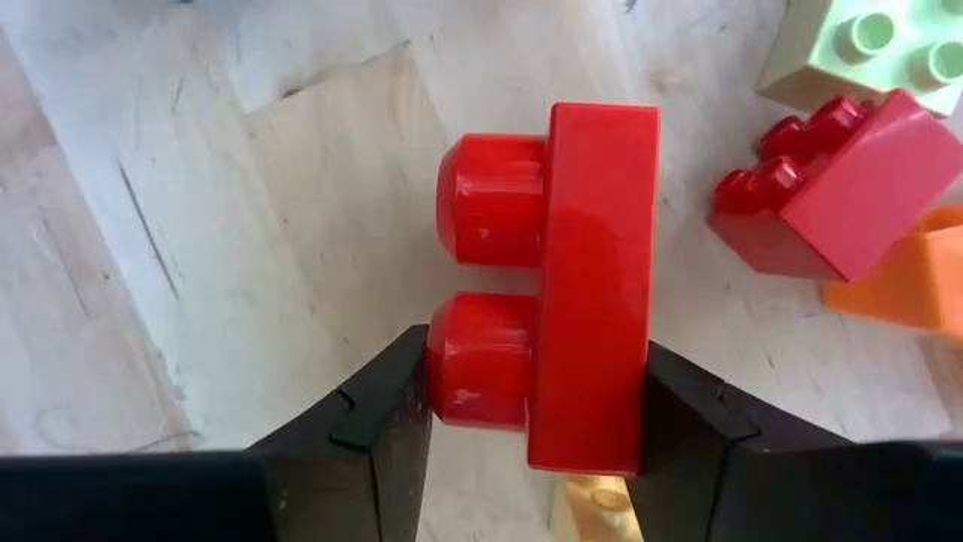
**Is the stud seen at [450, 375] narrow enough for fingers limited to a 50 mm opening?**
yes

**Pretend the robot grabs the stud seen at [450, 375] and brings it to the light green block seen at [864, 54]. Does the gripper carry it left or right in the frame?**
right

**To bring the red two-stud block seen at [580, 286] to the light green block seen at [864, 54], should the robot move it toward the left or the right side of the image?**
right

